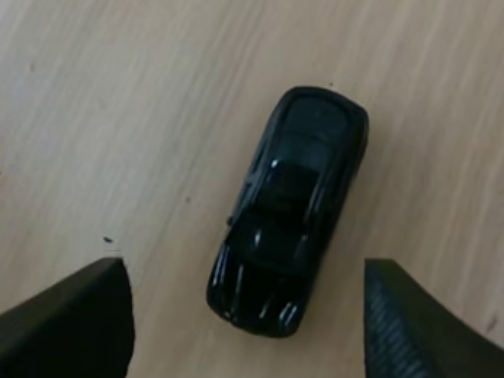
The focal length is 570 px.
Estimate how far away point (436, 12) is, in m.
0.175
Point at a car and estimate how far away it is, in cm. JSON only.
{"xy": [314, 138], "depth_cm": 14.8}
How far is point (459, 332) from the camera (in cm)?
9.0
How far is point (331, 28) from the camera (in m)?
0.176
